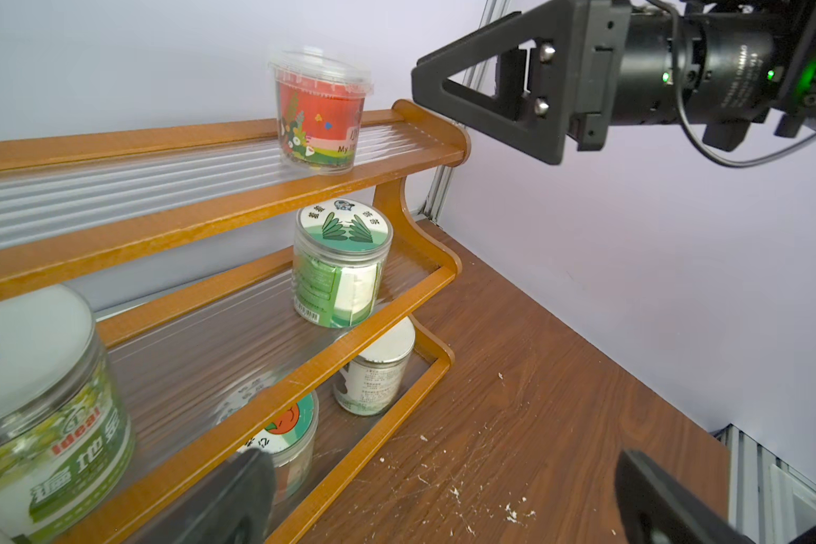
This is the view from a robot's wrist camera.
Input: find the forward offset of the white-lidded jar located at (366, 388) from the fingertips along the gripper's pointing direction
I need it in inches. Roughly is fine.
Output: 9
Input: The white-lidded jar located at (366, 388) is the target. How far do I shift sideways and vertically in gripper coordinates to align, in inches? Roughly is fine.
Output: left 3, down 8
